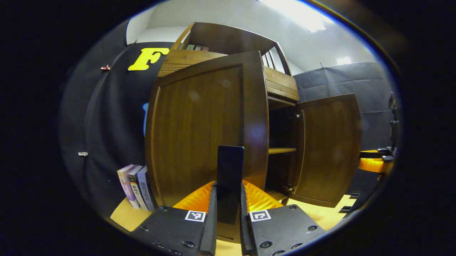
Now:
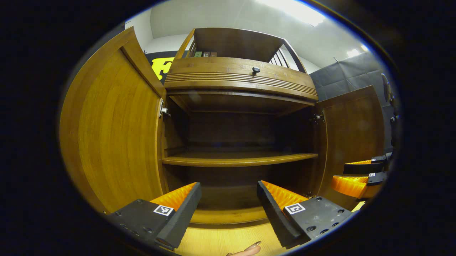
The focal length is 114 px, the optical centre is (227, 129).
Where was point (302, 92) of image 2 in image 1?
[285, 92]
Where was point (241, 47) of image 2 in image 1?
[232, 45]
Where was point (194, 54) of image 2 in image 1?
[187, 46]
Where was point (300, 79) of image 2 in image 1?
[285, 81]
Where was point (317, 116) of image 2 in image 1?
[297, 115]
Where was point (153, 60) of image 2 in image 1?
[142, 49]
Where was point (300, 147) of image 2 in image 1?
[278, 142]
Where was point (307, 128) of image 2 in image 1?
[286, 125]
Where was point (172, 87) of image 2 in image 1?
[166, 76]
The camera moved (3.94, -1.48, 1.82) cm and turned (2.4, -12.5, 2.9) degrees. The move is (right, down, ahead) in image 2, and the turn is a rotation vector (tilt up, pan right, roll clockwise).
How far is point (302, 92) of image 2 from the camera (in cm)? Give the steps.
Match in image 1: (285, 92)
Lens distortion: too large to triangulate
Estimated depth ~ 33.6 cm
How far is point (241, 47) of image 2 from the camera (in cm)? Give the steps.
Match in image 1: (232, 45)
Lens distortion: too large to triangulate
Estimated depth ~ 60.4 cm
